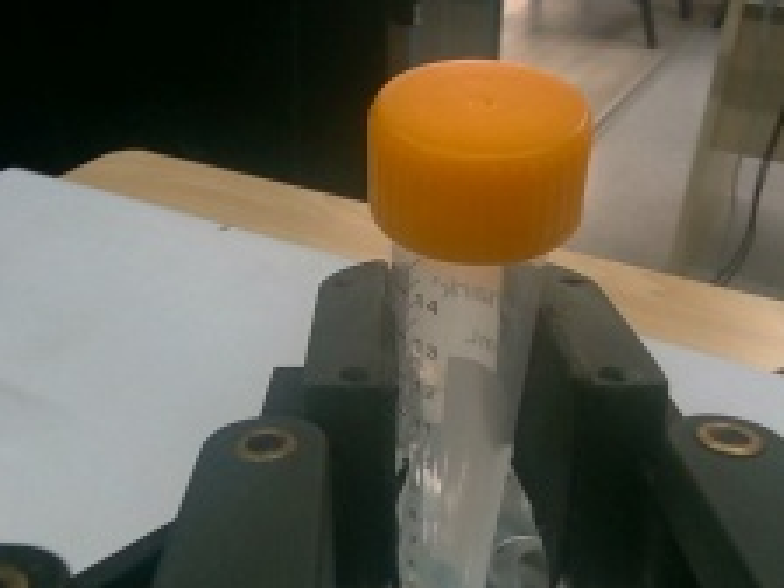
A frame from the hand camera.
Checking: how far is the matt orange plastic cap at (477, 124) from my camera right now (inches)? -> 2.5 inches
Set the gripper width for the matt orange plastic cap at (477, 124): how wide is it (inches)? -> 0.8 inches
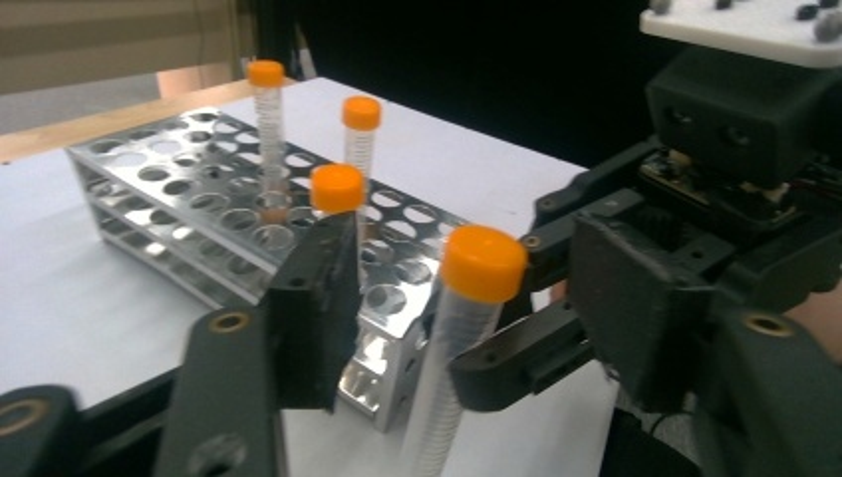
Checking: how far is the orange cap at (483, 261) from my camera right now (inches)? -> 4.0 inches
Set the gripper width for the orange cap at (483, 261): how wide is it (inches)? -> 0.8 inches
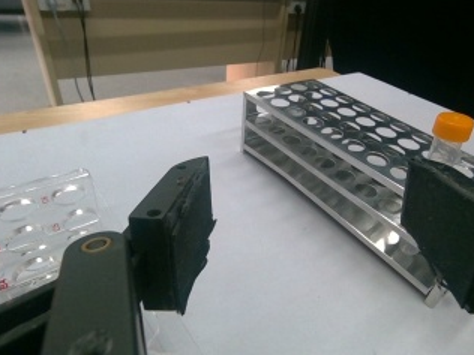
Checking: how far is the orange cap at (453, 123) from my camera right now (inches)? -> 7.3 inches
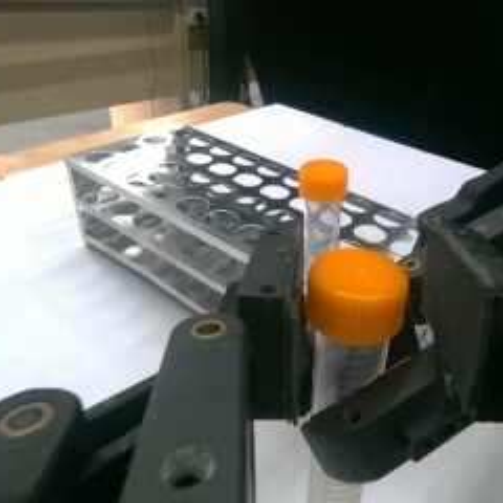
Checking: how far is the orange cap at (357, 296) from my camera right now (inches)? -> 3.5 inches
